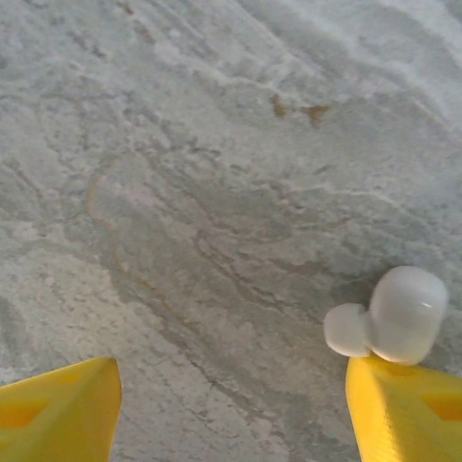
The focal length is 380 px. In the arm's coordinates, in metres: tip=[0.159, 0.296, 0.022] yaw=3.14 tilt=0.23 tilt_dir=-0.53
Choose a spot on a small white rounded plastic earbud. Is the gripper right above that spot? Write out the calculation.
Small white rounded plastic earbud: pixel (402, 321)
Where the gripper would land: (239, 353)
Error right in the image ≈ 0.038 m
Error up in the image ≈ 0.017 m
Image right, in the arm's axes = (cos(yaw), sin(yaw)) = (cos(3.14), sin(3.14)) = (-1.000, 0.002)
Image up, in the arm's axes = (-sin(yaw), cos(yaw)) = (-0.002, -1.000)
Move = error right × image right + error up × image up = 0.038 × (-1.000, 0.002) + 0.017 × (-0.002, -1.000) = (-0.038, -0.017) m
Goal = tip + move = (0.159, 0.296) + (-0.038, -0.017) = (0.121, 0.279) m
Length of the move = √((-0.038)² + (-0.017)²) = 0.042 m
Lined up (within 0.02 m)? 0.042 ≥ 0.02, so no
